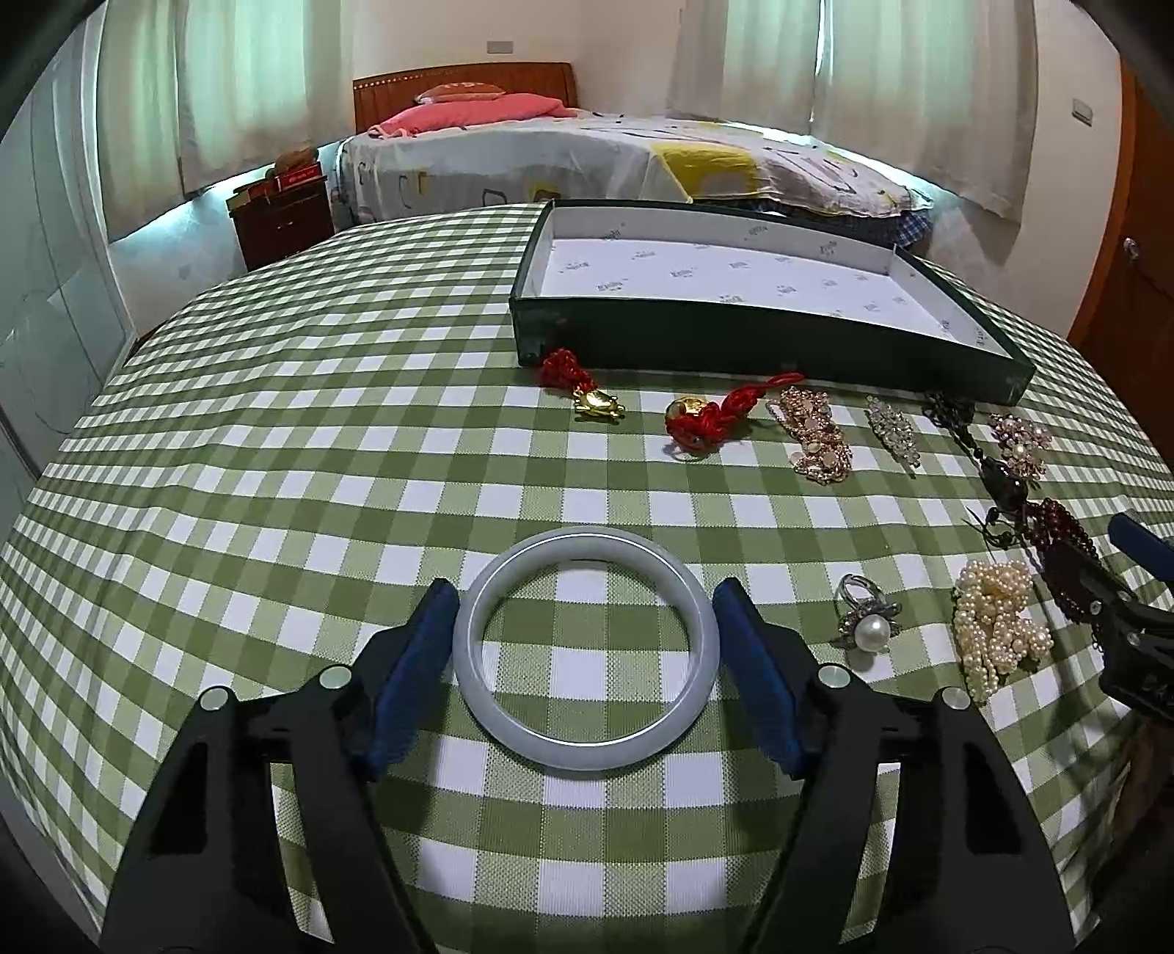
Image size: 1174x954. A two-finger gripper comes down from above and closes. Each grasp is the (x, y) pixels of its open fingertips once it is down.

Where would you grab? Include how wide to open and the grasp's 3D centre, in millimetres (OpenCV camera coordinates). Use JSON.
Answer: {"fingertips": [[855, 689], [881, 584]], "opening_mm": 38, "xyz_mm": [82, 46, 106]}

